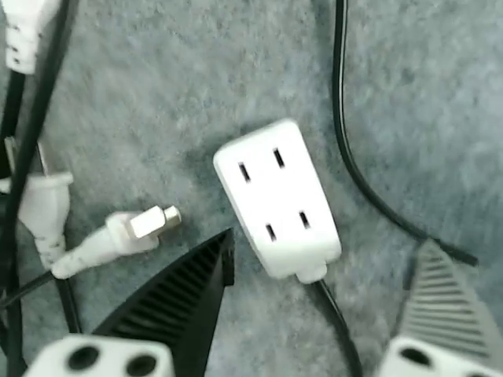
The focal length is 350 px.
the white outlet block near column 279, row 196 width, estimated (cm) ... 2.9
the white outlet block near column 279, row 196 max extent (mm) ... 58
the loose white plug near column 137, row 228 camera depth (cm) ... 13.2
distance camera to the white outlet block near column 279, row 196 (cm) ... 11.7
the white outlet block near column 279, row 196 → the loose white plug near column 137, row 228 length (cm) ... 5.5
